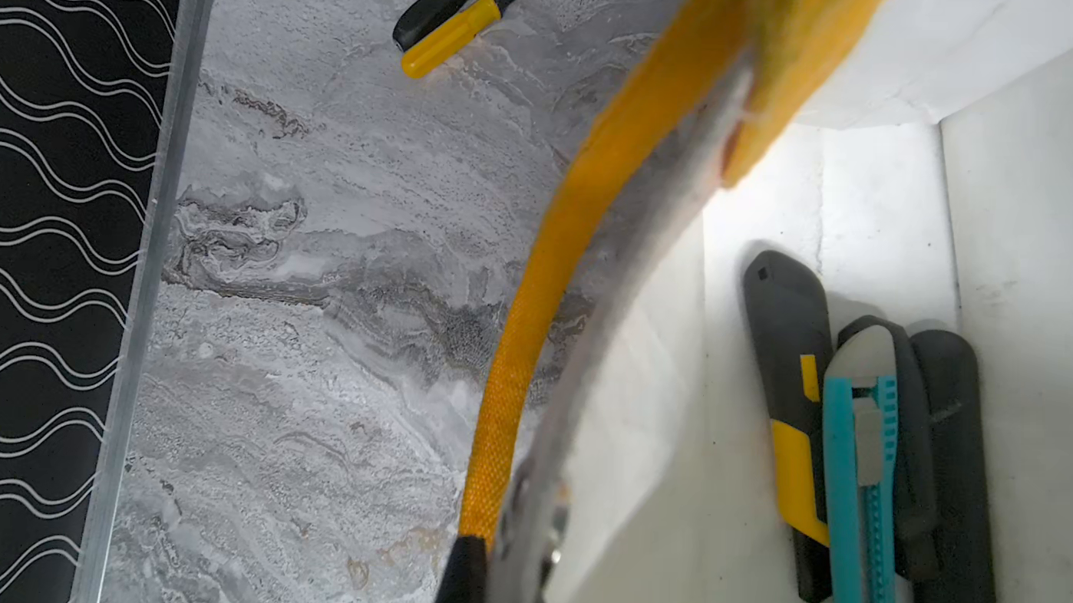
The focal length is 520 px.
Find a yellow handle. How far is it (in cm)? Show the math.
Position in the image: (456, 31)
Edge pixels: (404, 72), (495, 3)
Size in pixels = sqrt((495 - 404)**2 + (72 - 3)**2) = 114 px
Actual size ~ 7.4 cm
Distance from the camera = focal length * actual size / size in pixels = 520 * 7.4 / 114 = 33.8 cm
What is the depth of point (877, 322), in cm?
24.7
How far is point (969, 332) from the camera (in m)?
0.247
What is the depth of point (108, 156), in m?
0.397
